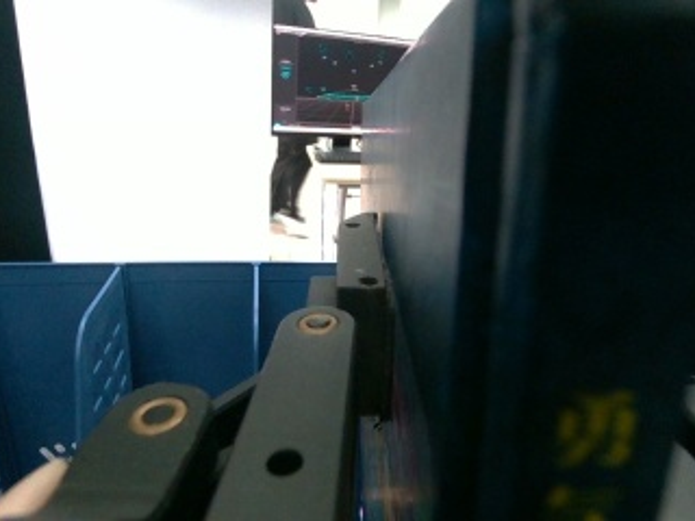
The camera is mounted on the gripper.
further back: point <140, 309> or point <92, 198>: Point <92, 198>.
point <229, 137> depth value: 154cm.
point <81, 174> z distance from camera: 140cm.
